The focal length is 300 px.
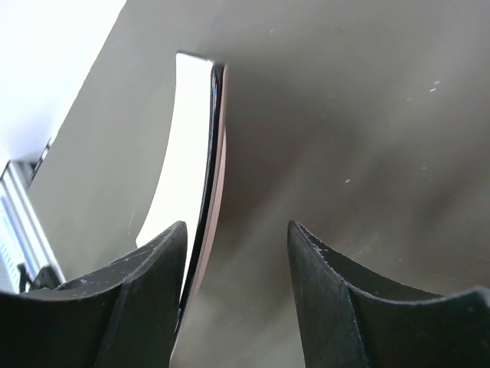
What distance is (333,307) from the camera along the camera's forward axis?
7.6 cm

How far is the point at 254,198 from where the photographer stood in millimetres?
271

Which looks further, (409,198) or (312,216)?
(312,216)

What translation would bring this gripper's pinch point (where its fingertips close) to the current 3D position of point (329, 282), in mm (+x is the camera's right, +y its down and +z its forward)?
(26, 6, -68)

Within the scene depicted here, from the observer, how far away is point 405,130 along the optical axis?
21.0cm

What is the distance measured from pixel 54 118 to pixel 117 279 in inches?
20.76

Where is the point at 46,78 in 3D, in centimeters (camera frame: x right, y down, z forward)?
(-30.1, -16.5, 45.0)

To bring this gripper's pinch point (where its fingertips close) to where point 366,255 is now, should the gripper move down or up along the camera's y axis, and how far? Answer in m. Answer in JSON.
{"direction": "down", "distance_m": 0.031}

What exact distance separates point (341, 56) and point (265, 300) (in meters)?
0.212

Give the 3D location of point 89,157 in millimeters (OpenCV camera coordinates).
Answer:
(-210, -40, 402)

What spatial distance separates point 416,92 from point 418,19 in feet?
0.166

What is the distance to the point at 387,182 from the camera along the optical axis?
0.705 feet

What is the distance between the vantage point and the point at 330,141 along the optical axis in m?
0.237

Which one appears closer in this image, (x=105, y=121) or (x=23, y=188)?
(x=105, y=121)

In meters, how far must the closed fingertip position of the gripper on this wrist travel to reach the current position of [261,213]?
0.119

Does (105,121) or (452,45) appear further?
(105,121)

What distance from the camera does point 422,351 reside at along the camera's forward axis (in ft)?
0.149

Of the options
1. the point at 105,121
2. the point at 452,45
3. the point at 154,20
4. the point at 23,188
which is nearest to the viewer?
the point at 452,45

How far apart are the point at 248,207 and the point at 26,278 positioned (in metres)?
0.410

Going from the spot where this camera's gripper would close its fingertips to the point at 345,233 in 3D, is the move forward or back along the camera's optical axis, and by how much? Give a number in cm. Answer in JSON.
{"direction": "forward", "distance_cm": 8.0}

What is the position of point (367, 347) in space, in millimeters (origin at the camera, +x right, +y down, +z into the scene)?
(25, 32, 59)

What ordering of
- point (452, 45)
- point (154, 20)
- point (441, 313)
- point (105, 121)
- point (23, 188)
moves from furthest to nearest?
point (23, 188), point (105, 121), point (154, 20), point (452, 45), point (441, 313)

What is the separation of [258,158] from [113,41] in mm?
264

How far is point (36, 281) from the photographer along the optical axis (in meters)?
0.448

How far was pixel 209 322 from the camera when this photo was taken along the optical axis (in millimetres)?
294

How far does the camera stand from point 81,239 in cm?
40.9

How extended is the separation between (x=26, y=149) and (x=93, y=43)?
0.249 metres
